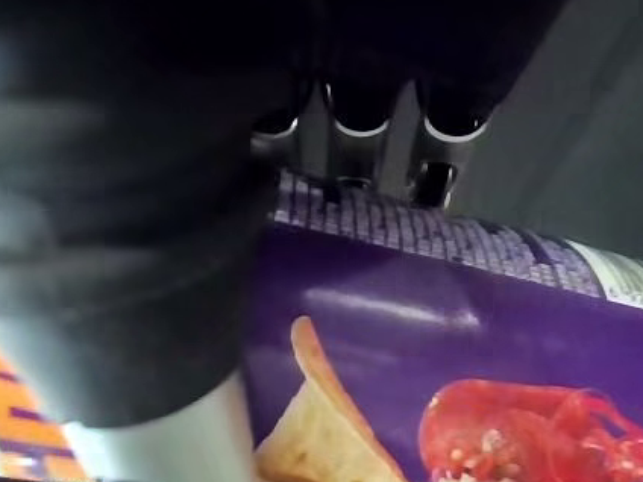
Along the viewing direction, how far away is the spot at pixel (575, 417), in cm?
9.4 cm
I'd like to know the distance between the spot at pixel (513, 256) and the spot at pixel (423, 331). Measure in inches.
1.2 in
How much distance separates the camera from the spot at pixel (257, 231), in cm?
6.5 cm
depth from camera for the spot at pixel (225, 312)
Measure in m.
0.063 m
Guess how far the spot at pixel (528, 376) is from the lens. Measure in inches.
3.7 in
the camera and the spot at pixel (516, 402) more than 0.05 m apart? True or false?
true
